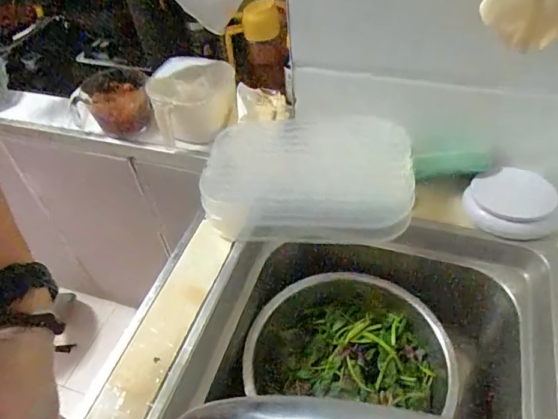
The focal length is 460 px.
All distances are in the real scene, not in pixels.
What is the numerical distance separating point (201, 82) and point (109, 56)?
35.9 cm

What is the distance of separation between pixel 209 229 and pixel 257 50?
35.4 centimetres

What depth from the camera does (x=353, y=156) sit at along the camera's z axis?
0.647 m

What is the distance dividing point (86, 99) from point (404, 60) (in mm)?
572

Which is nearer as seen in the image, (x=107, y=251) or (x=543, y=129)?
(x=543, y=129)

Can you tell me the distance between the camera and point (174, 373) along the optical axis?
0.544 meters

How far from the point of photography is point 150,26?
36.68 inches

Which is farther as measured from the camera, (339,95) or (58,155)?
(58,155)

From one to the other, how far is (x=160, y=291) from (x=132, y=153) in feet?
1.175

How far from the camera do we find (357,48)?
81.6 cm

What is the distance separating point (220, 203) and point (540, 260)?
431mm

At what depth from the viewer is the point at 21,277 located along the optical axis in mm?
356

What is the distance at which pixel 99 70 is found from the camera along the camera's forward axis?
1053 mm

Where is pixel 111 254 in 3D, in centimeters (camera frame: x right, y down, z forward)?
(-54.7, 14.6, 150.3)

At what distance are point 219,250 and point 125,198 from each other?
0.870 meters

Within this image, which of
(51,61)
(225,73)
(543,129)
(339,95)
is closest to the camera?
(543,129)

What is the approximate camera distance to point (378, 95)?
0.685 metres

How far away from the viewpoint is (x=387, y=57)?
0.801m

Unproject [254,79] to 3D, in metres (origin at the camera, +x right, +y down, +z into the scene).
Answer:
(-0.046, -0.246, 0.874)

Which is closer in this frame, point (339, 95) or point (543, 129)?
point (543, 129)

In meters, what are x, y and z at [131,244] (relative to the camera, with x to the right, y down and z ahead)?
(-0.475, 0.113, 1.488)

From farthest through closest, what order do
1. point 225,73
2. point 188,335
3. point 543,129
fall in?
point 225,73, point 543,129, point 188,335

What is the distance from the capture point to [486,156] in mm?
660
